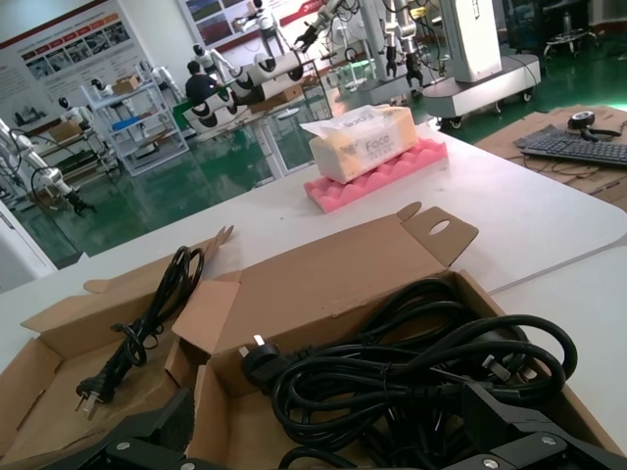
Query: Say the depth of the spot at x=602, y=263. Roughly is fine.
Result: Close to 32 cm.
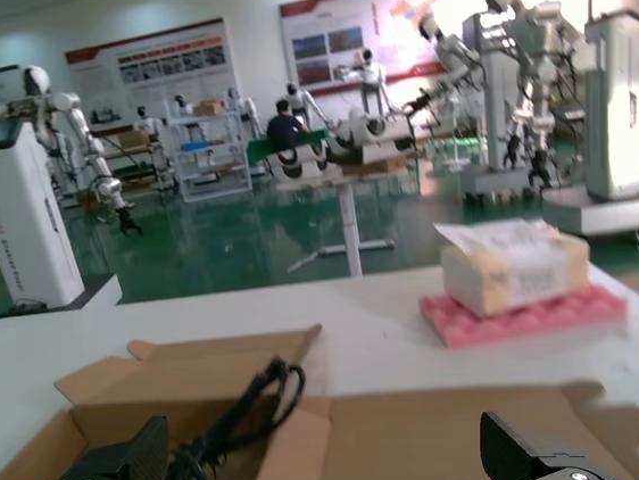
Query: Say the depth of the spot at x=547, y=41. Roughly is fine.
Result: Close to 212 cm.
